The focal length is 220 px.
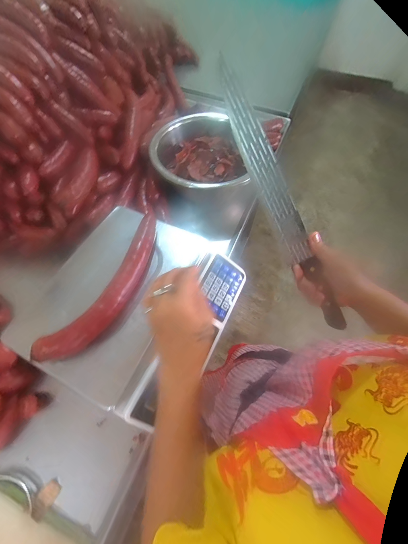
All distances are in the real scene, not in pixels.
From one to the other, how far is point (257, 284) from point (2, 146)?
1335 millimetres

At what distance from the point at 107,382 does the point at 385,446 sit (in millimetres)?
324

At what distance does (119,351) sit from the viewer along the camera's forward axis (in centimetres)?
34.9

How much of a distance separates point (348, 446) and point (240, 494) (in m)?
0.094

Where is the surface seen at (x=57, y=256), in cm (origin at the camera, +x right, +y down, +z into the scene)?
(-33.6, -3.6, 51.4)

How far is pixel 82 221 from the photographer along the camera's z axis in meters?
0.505

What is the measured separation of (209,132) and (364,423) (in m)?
0.755

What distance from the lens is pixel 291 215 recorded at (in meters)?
0.331

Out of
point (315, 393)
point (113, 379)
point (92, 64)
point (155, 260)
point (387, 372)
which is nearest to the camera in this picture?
point (387, 372)

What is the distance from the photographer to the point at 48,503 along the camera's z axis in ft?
1.111

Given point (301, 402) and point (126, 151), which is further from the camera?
point (126, 151)

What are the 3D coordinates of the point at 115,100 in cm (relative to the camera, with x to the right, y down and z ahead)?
(-23.1, -44.7, 58.3)

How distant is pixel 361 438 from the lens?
0.576ft

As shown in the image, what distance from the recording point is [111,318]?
13.72 inches

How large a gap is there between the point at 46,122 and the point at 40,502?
0.705 m

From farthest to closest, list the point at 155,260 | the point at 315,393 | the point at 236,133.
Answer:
the point at 155,260
the point at 236,133
the point at 315,393

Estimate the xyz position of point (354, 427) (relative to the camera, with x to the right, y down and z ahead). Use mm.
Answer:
(125, 130, 187)

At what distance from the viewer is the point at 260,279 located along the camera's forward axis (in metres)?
1.506

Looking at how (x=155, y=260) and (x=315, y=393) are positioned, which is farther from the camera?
(x=155, y=260)

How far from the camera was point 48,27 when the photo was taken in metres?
0.510

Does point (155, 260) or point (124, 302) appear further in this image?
point (155, 260)

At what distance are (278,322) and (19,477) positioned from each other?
125.2 centimetres

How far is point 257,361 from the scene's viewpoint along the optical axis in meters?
0.403
